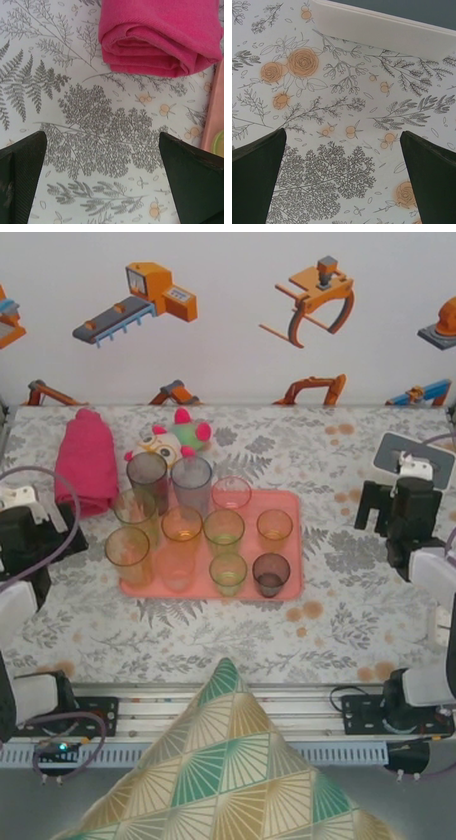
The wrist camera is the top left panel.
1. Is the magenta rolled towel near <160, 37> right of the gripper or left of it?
From what I can see, right.
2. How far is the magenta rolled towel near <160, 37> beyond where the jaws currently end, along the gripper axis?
Estimated 68 mm.
